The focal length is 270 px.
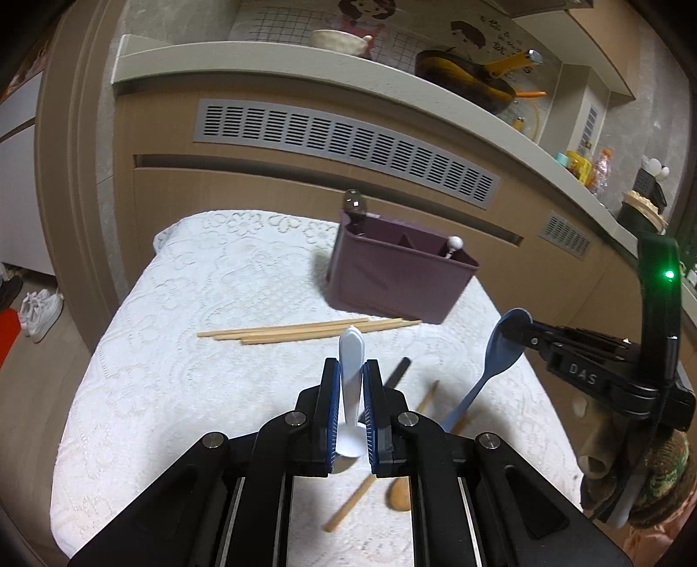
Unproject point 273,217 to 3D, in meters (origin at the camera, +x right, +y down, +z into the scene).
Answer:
(-0.137, -0.139, 0.461)

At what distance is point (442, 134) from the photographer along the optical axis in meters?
0.405

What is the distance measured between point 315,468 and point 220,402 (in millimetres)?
187

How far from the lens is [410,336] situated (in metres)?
0.346

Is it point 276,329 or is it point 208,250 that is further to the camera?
point 208,250

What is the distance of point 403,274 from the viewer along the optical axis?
32.0cm

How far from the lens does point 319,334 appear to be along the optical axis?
0.987 ft

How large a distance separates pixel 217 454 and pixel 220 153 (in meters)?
0.482

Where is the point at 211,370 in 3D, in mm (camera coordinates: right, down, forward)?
(-132, 73, 228)

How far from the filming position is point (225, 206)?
45.1cm

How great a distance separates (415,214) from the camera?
1.664ft

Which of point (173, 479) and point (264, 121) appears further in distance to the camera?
point (264, 121)

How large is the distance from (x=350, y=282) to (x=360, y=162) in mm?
243

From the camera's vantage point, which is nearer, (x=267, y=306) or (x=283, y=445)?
(x=283, y=445)

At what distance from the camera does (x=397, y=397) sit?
0.298 ft

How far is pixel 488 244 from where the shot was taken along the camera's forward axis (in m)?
0.562

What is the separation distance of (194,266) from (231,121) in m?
0.256
